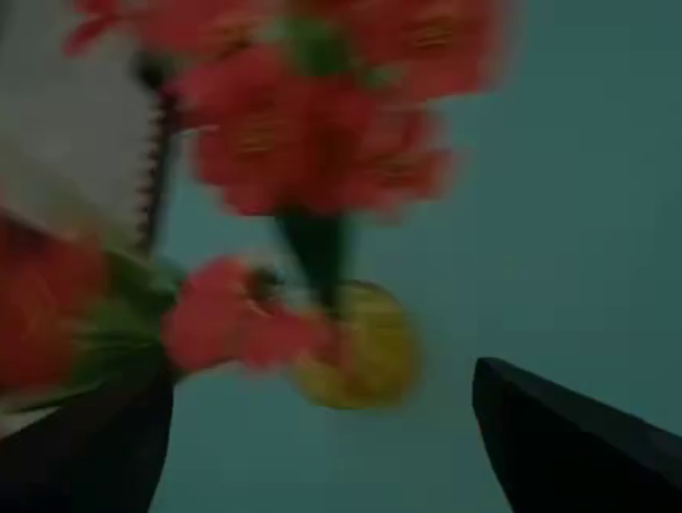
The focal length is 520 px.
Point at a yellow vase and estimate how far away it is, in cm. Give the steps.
Location: (367, 383)
Opposite edges: (334, 407), (397, 304)
Apparent size = √((397 − 334)² + (407 − 304)²) = 121 px
Actual size ≈ 6.6 cm
Depth = focal length × actual size / apparent size = 520 × 6.6 / 121 = 28.4 cm
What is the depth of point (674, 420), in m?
0.268
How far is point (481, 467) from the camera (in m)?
0.299
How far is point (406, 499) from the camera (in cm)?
31.0
